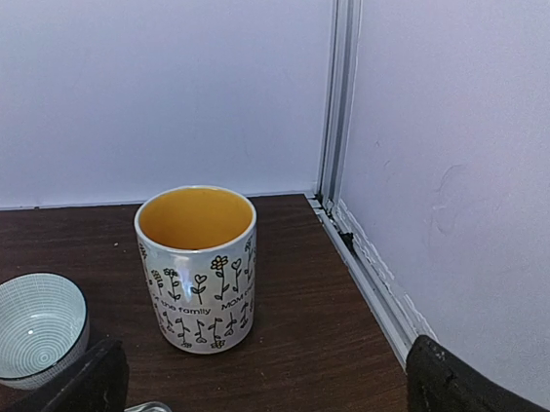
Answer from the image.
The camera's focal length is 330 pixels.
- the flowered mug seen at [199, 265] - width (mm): 81
